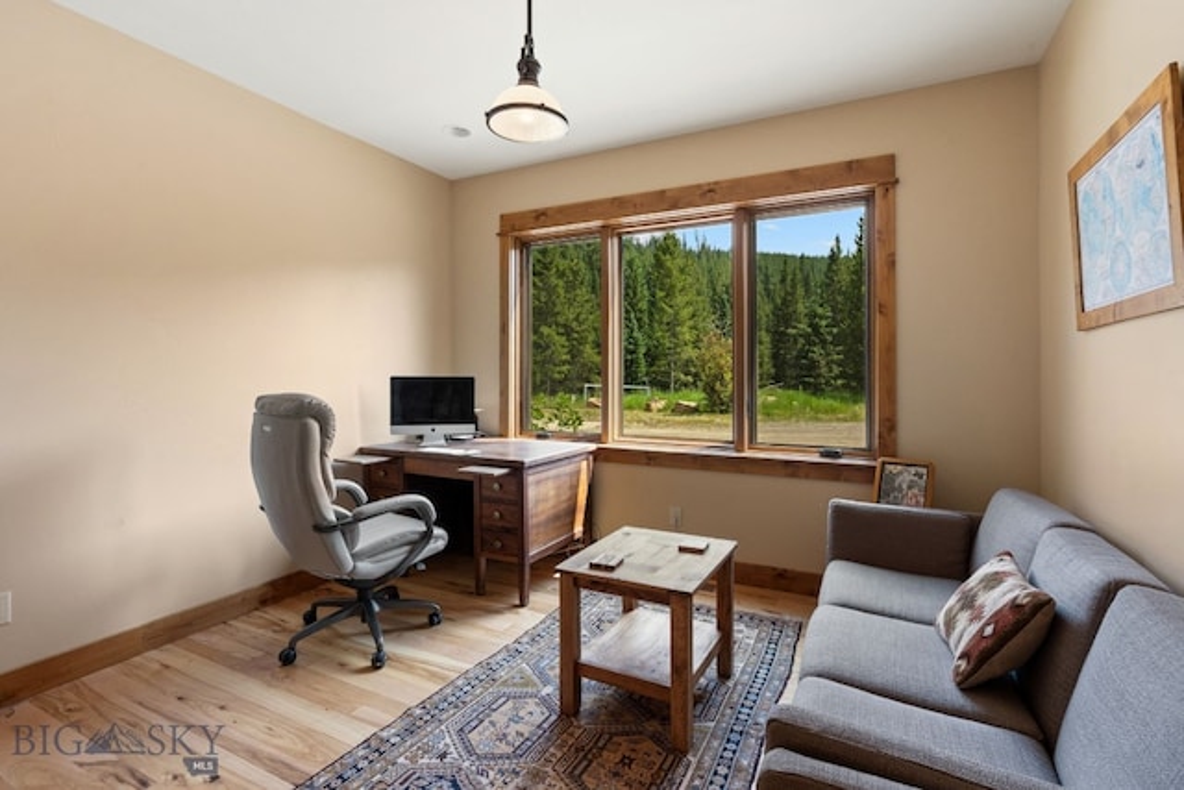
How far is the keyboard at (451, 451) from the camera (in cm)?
336.5
